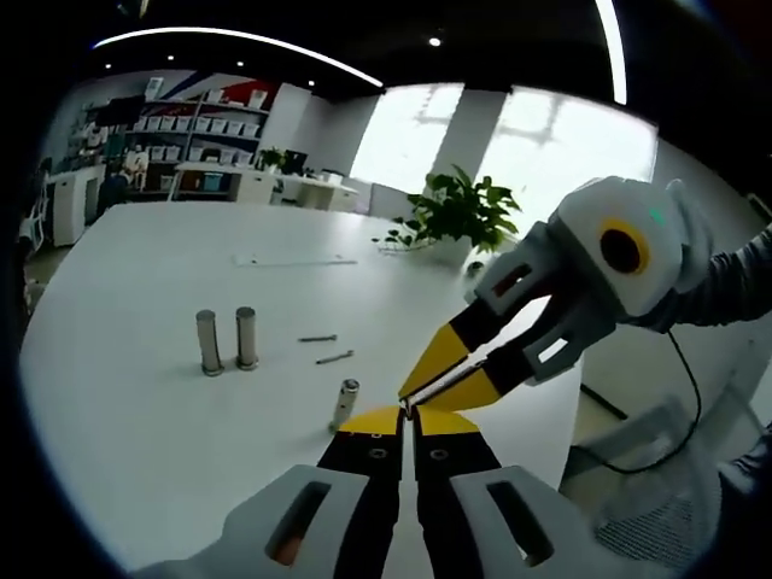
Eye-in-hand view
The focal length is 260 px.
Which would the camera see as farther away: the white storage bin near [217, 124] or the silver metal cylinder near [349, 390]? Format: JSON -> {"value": "white storage bin"}
